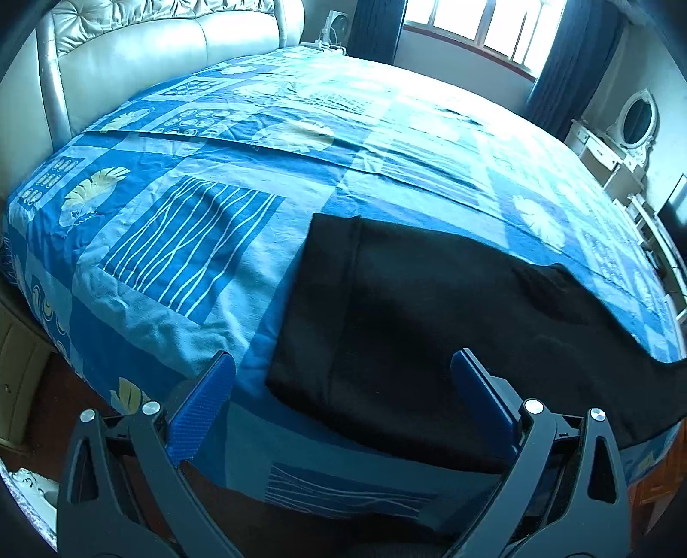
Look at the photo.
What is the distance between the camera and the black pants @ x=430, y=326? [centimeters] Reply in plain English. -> Estimated at 17.1 centimeters.
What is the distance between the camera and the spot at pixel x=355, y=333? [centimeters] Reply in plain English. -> Estimated at 16.6 centimeters.
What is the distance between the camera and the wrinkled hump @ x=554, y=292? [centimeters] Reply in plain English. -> Estimated at 21.8 centimeters.
